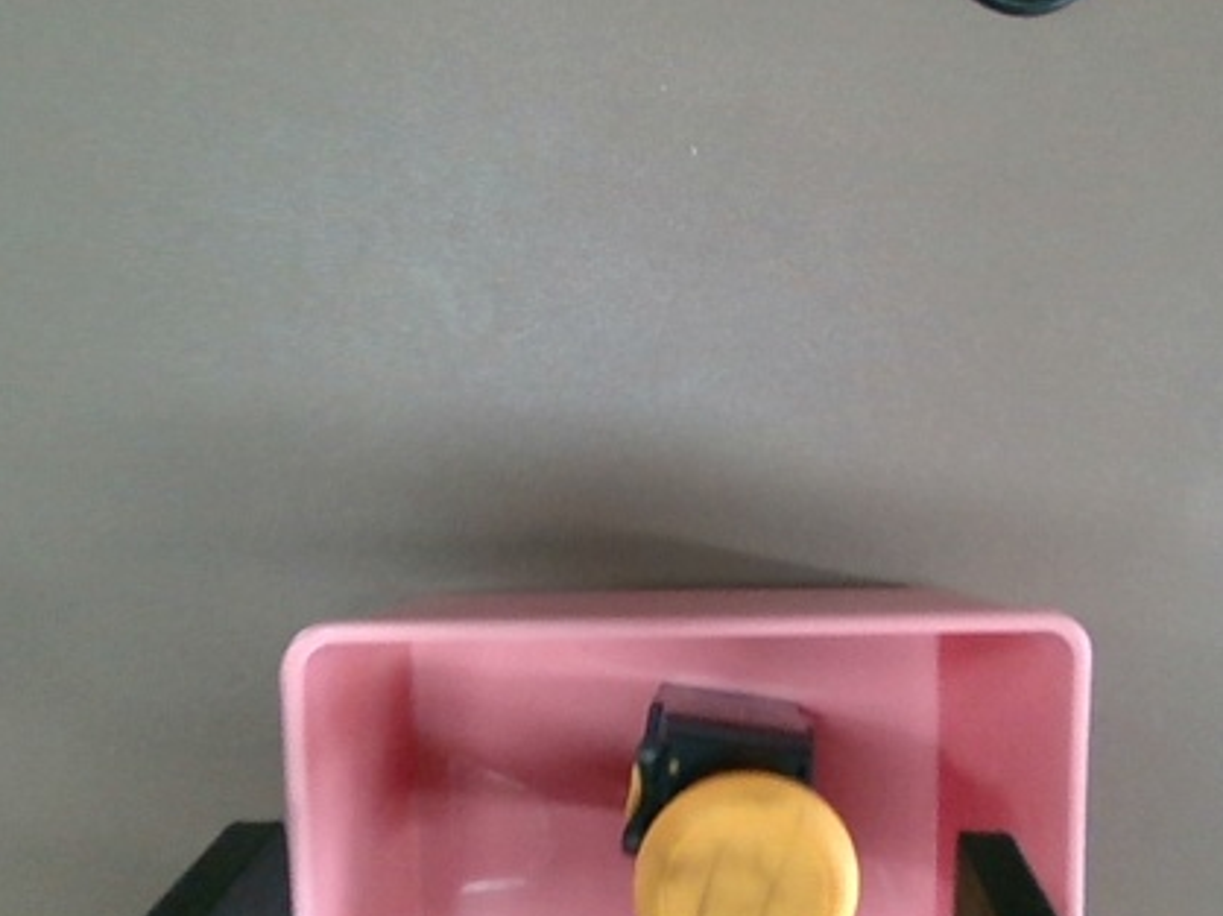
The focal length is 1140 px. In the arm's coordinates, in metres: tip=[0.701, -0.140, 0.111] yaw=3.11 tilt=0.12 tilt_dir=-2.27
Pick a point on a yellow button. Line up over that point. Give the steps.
Yellow button: at (744, 882)
Spot straight below the gripper: (624, 690)
Gap right in the image ≈ 0.019 m
Gap up in the image ≈ -0.014 m
Image right, in the arm's axes = (cos(yaw), sin(yaw)) = (cos(3.11), sin(3.11)) = (-1.000, 0.032)
Image up, in the arm's axes = (-sin(yaw), cos(yaw)) = (-0.032, -1.000)
Move = gap right · image right + gap up · image up = 0.019 · (-1.000, 0.032) + (-0.014) · (-0.032, -1.000) = (-0.019, 0.015) m
Target = tip + move = (0.701, -0.140) + (-0.019, 0.015) = (0.682, -0.125) m
Distance to move = √((-0.019)² + 0.015²) = 0.024 m
Lined up before moving (within 0.02 m)? 0.024 ≥ 0.02, so no
